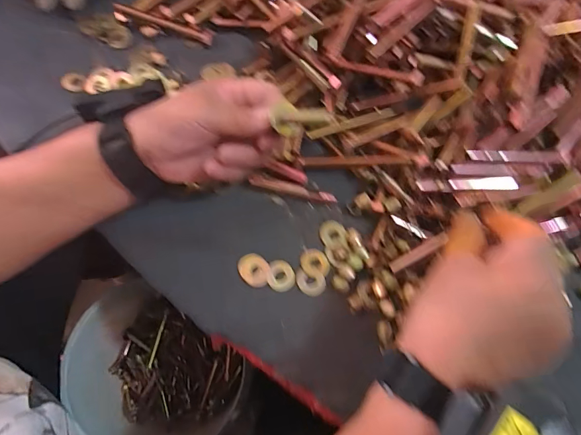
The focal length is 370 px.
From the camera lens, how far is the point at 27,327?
0.515m

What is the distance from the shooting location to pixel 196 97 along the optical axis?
0.910 feet

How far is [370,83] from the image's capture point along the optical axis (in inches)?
14.96

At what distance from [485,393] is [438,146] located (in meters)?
0.214

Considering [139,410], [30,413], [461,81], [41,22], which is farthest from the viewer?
[139,410]

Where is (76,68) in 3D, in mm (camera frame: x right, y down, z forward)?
(-227, -158, 396)

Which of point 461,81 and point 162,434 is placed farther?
point 162,434

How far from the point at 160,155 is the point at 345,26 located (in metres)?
0.207

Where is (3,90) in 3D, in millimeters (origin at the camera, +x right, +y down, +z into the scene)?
(-304, -134, 395)

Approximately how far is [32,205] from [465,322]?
0.321 metres

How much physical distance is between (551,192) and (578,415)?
0.188m

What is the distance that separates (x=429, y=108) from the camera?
332 millimetres

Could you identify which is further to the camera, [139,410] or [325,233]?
[139,410]

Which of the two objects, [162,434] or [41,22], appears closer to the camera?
[41,22]

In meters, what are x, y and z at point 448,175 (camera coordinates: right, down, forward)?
(0.138, -0.037, 0.325)

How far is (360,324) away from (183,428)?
1.612 feet

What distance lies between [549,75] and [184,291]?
39.0 centimetres

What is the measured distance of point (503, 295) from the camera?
0.687ft

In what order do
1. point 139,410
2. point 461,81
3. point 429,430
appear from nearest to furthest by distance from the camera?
point 429,430 → point 461,81 → point 139,410

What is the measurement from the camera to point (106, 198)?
296 mm

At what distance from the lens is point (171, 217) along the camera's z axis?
13.60 inches

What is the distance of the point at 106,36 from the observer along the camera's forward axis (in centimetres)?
40.7

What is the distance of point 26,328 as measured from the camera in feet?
1.685
